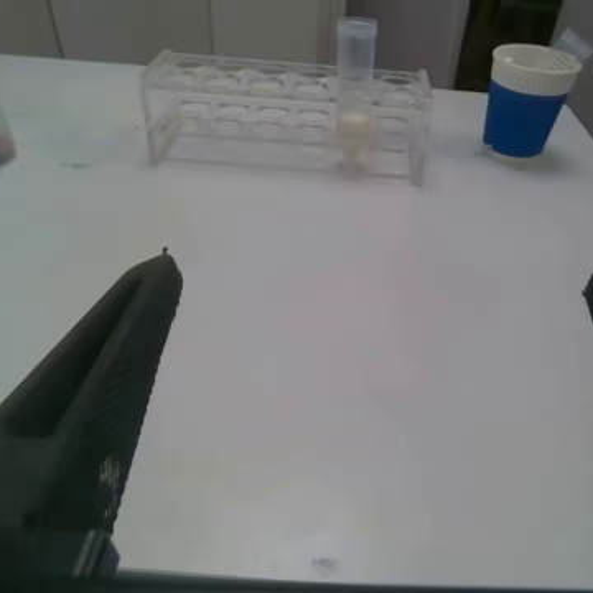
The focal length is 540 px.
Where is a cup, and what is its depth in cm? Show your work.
Position in the image: (534, 68)
Opposite edges: (525, 158), (538, 46)
Span in the image = √((538 − 525)² + (158 − 46)²) = 113 px
Real span ≈ 10.2 cm
Depth = focal length × real span ÷ span in the image = 540 × 10.2 ÷ 113 = 48.7 cm
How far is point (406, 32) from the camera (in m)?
1.181
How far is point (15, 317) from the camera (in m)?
0.317
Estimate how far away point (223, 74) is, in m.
0.469
